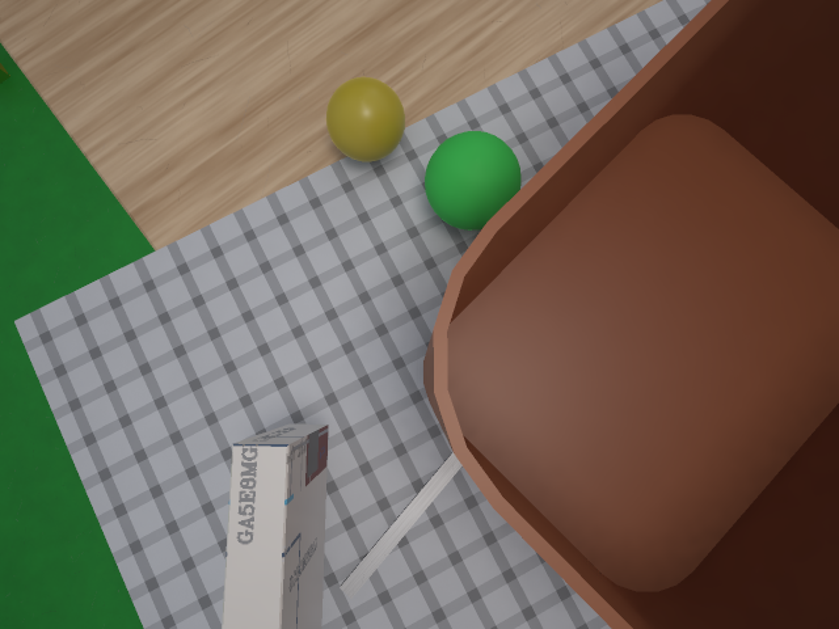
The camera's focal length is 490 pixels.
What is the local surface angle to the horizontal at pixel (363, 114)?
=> 22°
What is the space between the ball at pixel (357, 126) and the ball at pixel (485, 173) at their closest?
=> 0.024 metres
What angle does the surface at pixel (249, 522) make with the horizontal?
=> 0°
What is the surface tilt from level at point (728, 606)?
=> 90°
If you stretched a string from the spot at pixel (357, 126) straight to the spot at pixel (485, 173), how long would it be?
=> 0.079 metres
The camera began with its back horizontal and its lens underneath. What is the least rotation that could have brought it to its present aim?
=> 8°
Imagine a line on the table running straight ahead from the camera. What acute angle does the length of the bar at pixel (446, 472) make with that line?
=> 40°
